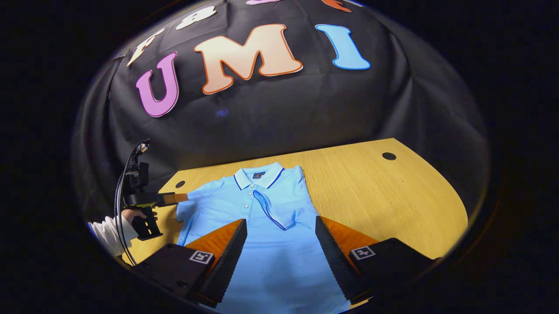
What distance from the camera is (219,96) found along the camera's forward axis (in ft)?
1.321

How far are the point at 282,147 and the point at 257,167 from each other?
128mm

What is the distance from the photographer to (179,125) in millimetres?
440

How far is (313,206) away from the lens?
0.916 feet

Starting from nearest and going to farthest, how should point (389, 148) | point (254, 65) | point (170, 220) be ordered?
point (170, 220)
point (254, 65)
point (389, 148)

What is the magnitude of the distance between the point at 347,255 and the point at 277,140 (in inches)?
18.72

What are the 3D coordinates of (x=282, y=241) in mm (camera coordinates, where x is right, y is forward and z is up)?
(4, 227, -178)

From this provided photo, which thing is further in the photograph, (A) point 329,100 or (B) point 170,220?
(A) point 329,100

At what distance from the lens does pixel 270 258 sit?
194 millimetres

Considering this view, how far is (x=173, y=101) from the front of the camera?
37.1cm

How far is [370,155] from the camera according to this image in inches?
16.12

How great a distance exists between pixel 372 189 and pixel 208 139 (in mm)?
580

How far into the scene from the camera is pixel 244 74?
368mm

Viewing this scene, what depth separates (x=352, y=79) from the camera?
381 mm

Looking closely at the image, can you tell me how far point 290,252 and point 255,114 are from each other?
458mm

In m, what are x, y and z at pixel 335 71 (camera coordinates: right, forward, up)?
(0.196, 0.370, 0.356)

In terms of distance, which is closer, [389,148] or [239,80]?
[239,80]

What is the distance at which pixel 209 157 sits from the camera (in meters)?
0.545

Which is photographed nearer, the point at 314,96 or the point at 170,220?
the point at 170,220

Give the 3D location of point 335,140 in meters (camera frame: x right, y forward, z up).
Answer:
(0.217, 0.517, 0.089)

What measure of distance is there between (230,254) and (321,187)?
0.989 feet

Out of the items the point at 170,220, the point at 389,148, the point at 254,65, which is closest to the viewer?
the point at 170,220

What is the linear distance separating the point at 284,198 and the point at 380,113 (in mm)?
550
